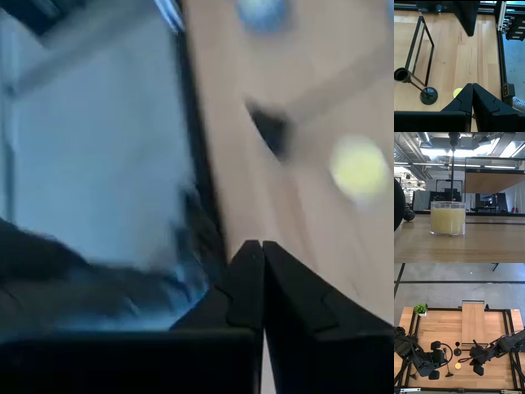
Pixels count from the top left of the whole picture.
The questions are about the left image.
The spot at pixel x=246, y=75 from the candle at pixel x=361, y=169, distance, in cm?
~19.5 centimeters.
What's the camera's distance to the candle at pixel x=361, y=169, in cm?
~30.9 centimeters.
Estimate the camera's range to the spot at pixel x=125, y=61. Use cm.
~179.0 centimeters.
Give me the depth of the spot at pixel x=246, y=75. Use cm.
~43.3 centimeters.
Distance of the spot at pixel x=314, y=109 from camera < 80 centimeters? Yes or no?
Yes.
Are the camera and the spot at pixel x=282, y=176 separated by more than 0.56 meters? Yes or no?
No.
